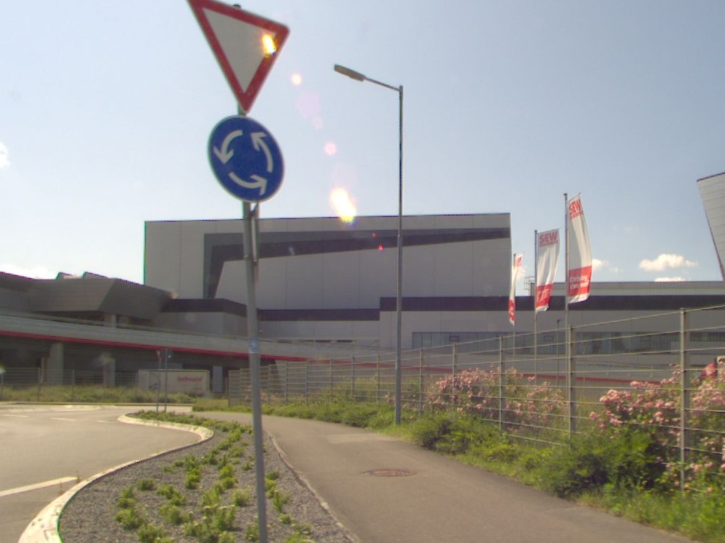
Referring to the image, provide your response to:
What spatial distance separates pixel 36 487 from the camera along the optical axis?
30.9 feet

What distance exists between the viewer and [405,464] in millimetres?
10771

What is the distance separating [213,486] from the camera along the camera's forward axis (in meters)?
9.43

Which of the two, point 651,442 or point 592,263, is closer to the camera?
point 651,442

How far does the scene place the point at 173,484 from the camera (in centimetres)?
959

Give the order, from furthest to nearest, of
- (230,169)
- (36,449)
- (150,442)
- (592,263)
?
(592,263) → (150,442) → (36,449) → (230,169)

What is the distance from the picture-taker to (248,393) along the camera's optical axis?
3525cm

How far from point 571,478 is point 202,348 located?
57843 mm

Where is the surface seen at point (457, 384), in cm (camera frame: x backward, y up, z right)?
(-1447, -223, 196)

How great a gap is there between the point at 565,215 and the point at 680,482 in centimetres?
2323

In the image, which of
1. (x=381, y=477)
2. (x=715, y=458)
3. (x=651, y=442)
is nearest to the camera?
(x=715, y=458)

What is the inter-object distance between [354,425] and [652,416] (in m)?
13.5

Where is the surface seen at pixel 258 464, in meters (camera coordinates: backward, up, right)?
(-11.65, -3.04, -1.69)

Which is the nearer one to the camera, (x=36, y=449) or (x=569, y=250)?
(x=36, y=449)

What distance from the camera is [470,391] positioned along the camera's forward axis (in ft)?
45.5

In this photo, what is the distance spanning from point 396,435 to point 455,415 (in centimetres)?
328

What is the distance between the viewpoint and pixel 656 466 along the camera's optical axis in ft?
25.0

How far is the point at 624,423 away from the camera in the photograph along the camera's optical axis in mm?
8315

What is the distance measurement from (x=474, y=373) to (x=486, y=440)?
2858 millimetres

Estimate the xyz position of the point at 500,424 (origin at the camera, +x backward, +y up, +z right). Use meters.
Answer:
(-12.60, -2.66, 2.50)

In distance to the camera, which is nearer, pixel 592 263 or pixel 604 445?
pixel 604 445

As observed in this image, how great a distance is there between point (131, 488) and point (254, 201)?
14.9 feet

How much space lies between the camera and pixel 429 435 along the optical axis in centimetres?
1299
